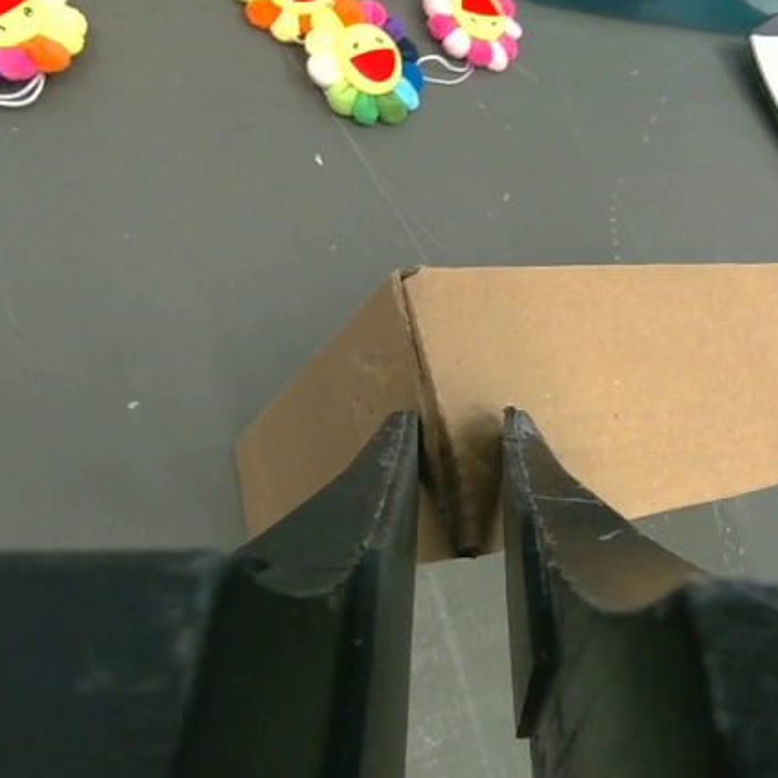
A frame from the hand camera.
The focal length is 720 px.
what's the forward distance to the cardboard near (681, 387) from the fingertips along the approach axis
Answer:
0.9 inches
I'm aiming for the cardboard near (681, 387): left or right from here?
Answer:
right
